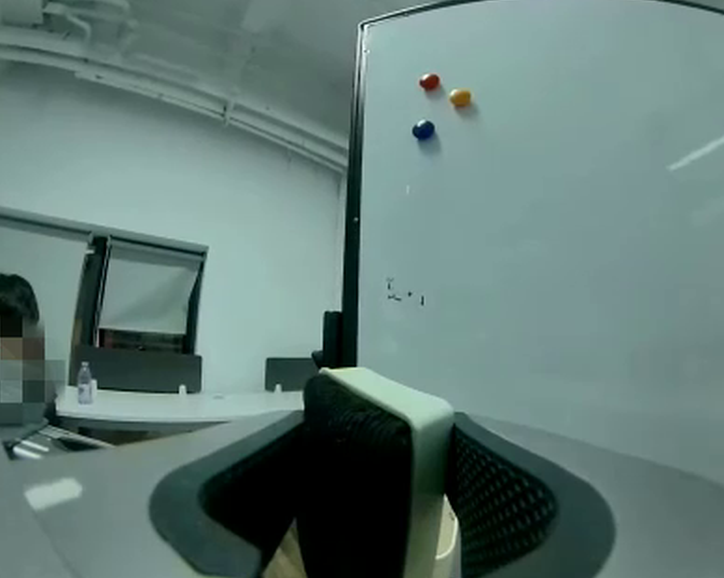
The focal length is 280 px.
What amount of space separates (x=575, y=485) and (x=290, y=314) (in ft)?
7.447

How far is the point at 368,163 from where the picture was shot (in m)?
0.359

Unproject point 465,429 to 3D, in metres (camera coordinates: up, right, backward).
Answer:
(-0.048, 0.034, -0.086)

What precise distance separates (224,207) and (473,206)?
213.8 centimetres

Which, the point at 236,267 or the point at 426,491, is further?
the point at 236,267

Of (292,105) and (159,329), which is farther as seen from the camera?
(292,105)

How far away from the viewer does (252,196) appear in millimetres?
2133

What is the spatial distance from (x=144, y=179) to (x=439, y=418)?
2.370m

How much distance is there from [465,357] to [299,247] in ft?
7.201

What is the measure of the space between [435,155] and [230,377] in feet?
6.752

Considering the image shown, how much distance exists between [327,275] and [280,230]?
1.792 ft

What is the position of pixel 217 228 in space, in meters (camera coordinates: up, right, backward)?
(0.444, -1.079, -1.969)

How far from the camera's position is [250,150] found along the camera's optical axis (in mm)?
2128

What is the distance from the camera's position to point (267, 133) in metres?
2.013

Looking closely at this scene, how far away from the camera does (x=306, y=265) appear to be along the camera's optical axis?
2.353m

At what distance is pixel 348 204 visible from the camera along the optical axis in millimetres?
358

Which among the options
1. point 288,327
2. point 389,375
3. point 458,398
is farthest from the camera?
point 288,327

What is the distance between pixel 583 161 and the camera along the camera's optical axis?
0.251 meters

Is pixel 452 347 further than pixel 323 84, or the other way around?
pixel 323 84

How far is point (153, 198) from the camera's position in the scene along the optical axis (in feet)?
5.616

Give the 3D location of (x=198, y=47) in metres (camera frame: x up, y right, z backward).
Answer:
(1.912, -1.344, -1.675)

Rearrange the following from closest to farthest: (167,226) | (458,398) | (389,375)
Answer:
1. (458,398)
2. (389,375)
3. (167,226)

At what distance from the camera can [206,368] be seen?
1826mm
